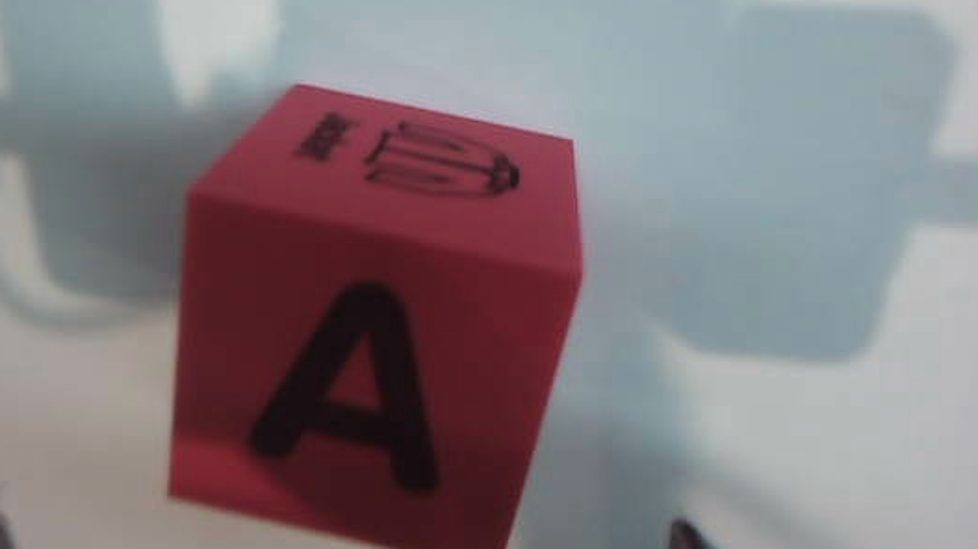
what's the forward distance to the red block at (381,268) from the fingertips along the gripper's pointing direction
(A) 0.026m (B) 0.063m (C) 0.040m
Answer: A
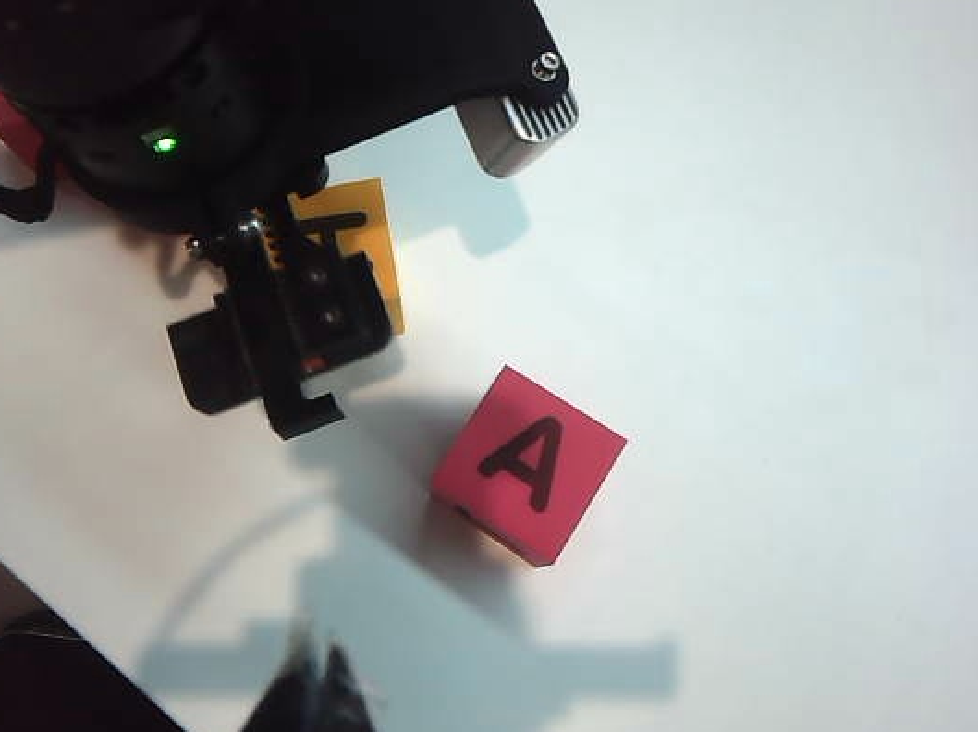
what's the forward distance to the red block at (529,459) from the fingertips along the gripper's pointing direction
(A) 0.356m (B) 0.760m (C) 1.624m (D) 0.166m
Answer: D
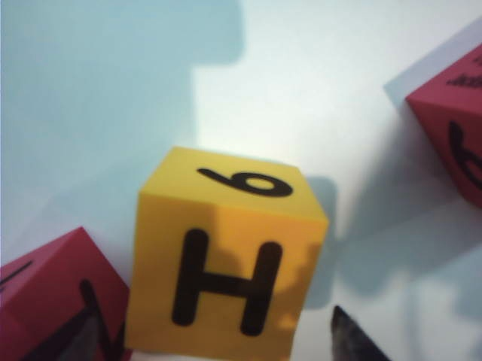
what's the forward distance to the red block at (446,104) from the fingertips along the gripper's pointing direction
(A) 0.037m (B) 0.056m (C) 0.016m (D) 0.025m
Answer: A
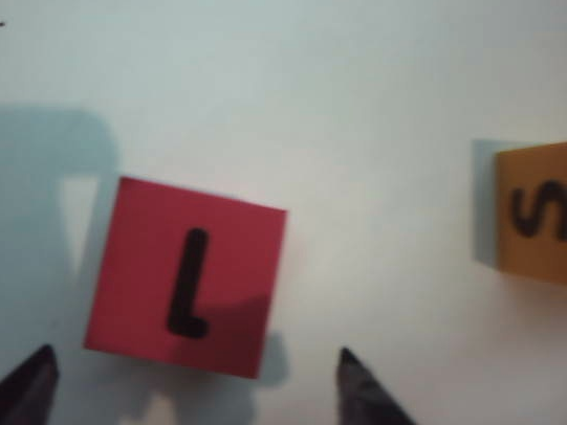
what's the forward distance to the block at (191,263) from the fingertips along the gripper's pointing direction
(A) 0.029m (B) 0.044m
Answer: B
